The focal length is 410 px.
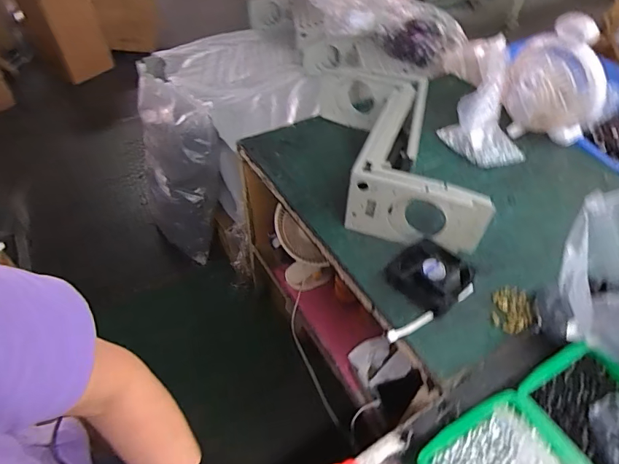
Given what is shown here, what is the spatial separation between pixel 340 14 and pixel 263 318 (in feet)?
4.334

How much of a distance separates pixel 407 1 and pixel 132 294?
171.9 cm

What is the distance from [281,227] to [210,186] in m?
0.599

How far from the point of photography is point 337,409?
130.6cm

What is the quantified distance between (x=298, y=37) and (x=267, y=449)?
165.8 cm

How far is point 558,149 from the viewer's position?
1.135 meters

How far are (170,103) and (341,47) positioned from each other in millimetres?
740

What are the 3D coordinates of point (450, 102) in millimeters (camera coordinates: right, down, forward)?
(434, -398, 1252)

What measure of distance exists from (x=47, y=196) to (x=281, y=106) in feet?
4.523

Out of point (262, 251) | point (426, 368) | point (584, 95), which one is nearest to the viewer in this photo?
point (426, 368)

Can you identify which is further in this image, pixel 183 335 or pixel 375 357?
pixel 183 335

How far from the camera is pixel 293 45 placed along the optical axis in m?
1.852

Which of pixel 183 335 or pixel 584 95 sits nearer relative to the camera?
pixel 584 95

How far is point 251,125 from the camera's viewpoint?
161.1 centimetres

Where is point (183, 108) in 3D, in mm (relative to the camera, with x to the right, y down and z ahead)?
(-452, -442, 1462)

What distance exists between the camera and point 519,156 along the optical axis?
1072mm

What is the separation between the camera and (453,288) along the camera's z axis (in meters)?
0.745

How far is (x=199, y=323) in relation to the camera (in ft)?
5.532

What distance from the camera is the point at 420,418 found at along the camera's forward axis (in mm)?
642

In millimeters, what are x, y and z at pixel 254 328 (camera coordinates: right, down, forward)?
(-224, 389, 1651)

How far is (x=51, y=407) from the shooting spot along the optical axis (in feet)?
1.040

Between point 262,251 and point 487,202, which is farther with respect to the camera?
point 262,251

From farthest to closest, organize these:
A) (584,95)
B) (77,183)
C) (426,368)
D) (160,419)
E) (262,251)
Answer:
(77,183), (262,251), (584,95), (426,368), (160,419)
